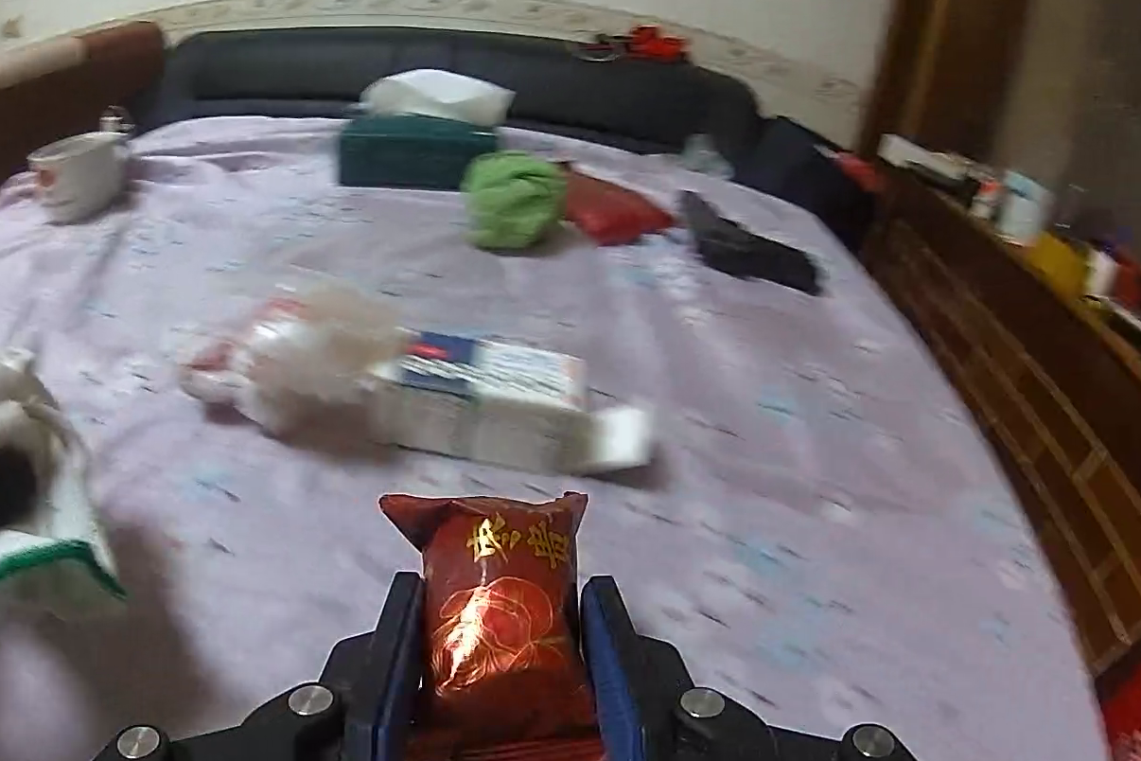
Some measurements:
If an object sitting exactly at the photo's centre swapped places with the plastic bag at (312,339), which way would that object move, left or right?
left
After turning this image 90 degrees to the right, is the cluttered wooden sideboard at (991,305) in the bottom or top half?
bottom
